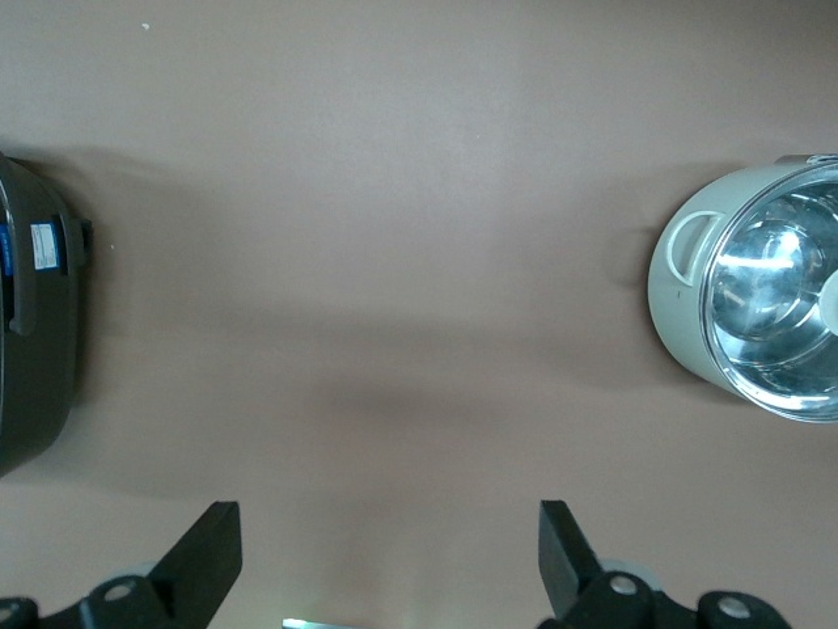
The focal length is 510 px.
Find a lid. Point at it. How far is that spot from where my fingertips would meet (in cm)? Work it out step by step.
Where the fingertips would meet: at (391, 512), depth ≈ 16.4 cm
Lid: at (769, 288), depth ≈ 56.3 cm
Forward = object depth - fingertip depth = 56.3 - 16.4 = 39.9 cm
Right of the fingertips ≈ 39.8 cm
Down from the fingertips ≈ -9.7 cm
Distance = √(forward² + right² + down²) = √(39.9² + 39.8² + (-9.7)²) = 57.2 cm
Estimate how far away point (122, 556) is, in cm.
66.5
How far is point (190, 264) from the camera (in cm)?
59.4
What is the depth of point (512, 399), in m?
0.62
